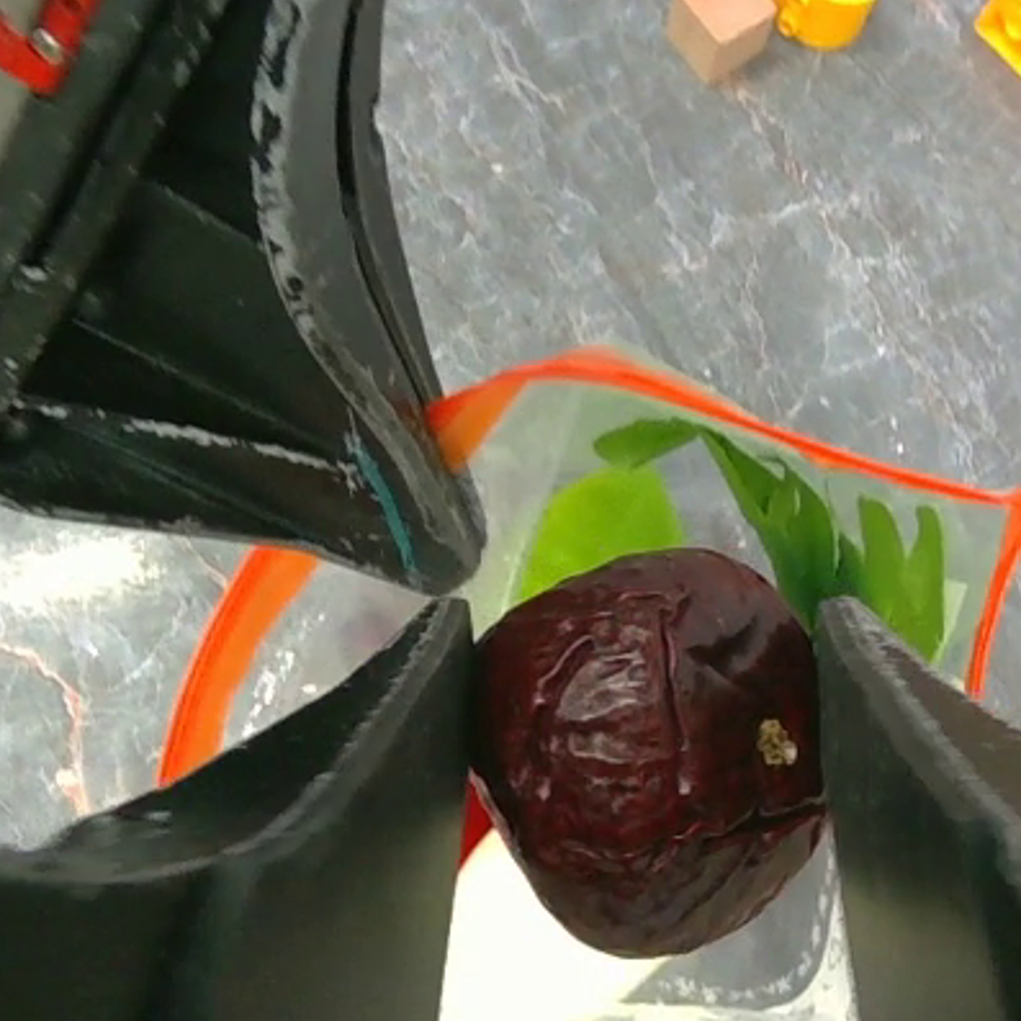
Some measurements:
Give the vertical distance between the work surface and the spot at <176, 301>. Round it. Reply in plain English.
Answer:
Measured up from the work surface, the spot at <176, 301> is at 26 centimeters.
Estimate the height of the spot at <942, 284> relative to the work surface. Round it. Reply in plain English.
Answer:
The spot at <942, 284> is 0 centimeters above the work surface.
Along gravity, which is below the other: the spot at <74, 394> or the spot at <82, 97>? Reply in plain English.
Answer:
The one that's lower is the spot at <74, 394>.
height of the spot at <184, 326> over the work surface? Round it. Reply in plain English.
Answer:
Relative to the work surface, the height of the spot at <184, 326> is 25 centimeters.
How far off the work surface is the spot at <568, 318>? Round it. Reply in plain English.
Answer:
The spot at <568, 318> is 0 centimeters above the work surface.
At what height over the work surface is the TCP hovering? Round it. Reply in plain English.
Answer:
The fingertips are 25 centimeters off the work surface.
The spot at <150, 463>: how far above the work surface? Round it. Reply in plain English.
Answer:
Relative to the work surface, the height of the spot at <150, 463> is 23 centimeters.
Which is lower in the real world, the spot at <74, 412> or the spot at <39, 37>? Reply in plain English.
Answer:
The one that's lower is the spot at <74, 412>.
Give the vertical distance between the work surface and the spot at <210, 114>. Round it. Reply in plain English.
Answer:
Relative to the work surface, the height of the spot at <210, 114> is 29 centimeters.
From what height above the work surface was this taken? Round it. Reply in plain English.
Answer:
The lens's height over the work surface is 40 centimeters.
